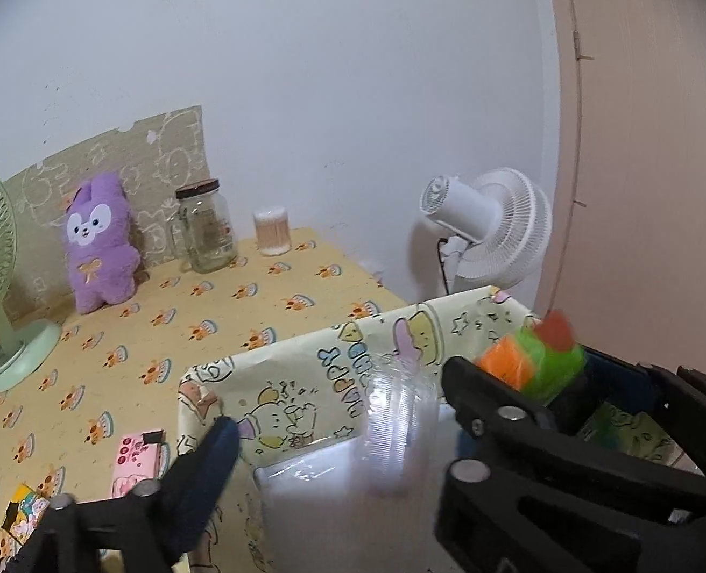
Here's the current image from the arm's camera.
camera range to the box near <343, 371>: 17.4 cm
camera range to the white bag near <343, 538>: 14.6 cm
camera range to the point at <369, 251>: 77.9 cm
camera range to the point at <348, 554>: 13.7 cm
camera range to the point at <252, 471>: 17.1 cm
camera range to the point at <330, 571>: 12.9 cm
